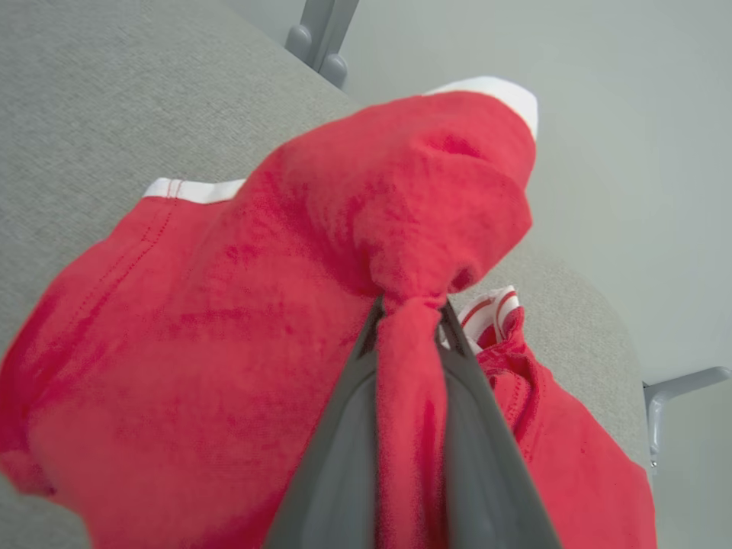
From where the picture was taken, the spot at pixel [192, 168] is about twenty-two centimetres away.
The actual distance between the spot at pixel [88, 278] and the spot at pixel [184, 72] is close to seventeen centimetres.
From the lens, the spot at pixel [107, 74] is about twenty-two centimetres away.
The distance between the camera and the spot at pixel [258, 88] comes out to twenty-eight centimetres.
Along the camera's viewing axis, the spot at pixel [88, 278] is fifteen centimetres out.
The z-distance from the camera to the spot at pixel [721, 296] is sixty centimetres.
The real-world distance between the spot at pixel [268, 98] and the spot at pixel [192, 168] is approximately ten centimetres.
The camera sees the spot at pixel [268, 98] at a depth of twenty-eight centimetres.
